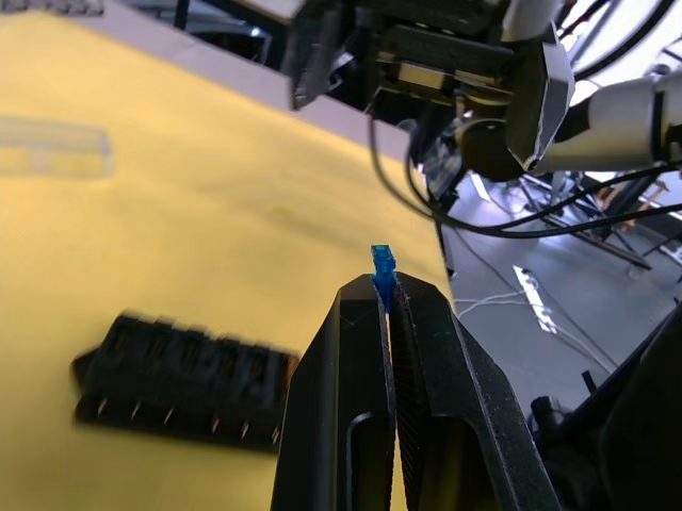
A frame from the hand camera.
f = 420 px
### Guess how far the translucent blue fuse at pixel column 383, row 260 is from the lens.
A) 0.062 metres
B) 0.101 metres
C) 0.162 metres
B)

### Guess how far pixel column 58, row 23 is from the lens.
A) 0.494 metres
B) 0.301 metres
A)

### Guess how far pixel column 375, row 56 is from the lens.
A) 0.085 metres
B) 0.368 metres
C) 0.768 metres
D) 0.176 metres
D)

### Guess how far pixel column 224, row 364 is from the lens.
A) 0.194 metres
B) 0.088 metres
A)

### Guess how far pixel column 575, row 164 is from the lens.
A) 0.674 metres
B) 0.331 metres
B)

